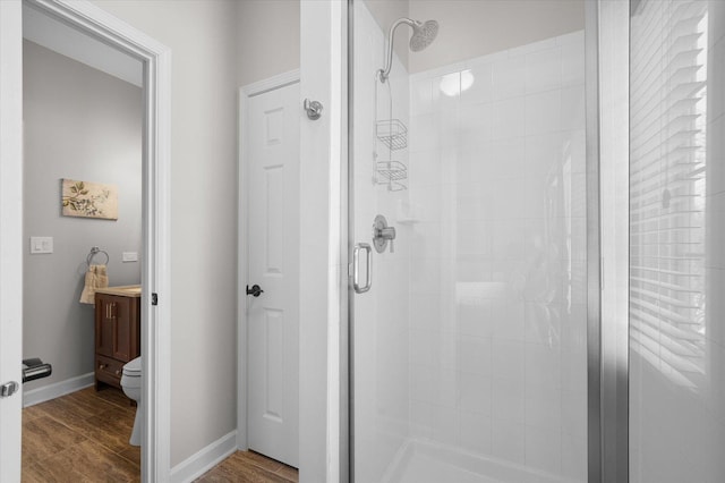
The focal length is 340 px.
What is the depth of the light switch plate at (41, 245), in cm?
258.5
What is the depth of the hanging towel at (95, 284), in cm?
280.3
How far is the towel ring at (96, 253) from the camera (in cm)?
291.6
